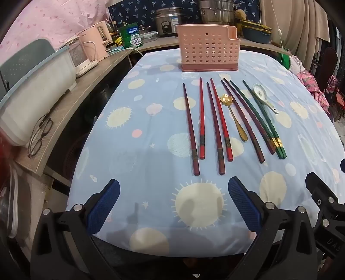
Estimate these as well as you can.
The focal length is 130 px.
which one is more distant the point at (150, 248) or the point at (217, 33)
Use a full sentence.
Between the point at (217, 33) and the point at (150, 248), the one that lies farther from the camera is the point at (217, 33).
How much distance separates the camera from the blue patterned tablecloth near (150, 168)? Use a full sentence.
Measured from the camera, the blue patterned tablecloth near (150, 168) is 7.5 in away.
From the camera, how far is the white ceramic spoon near (262, 96)? Use a full sentence.
From the viewpoint of this photo, the white ceramic spoon near (262, 96) is 9.8 in away.
Where along the depth axis is the pink perforated utensil holder near (207, 47), counting from the camera? Use a full sentence.
Along the camera's viewing axis, the pink perforated utensil holder near (207, 47) is 11.5 in out.
the depth at the pink kettle near (97, 43)? Use a full sentence.
Along the camera's viewing axis, the pink kettle near (97, 43) is 20.0 in out.
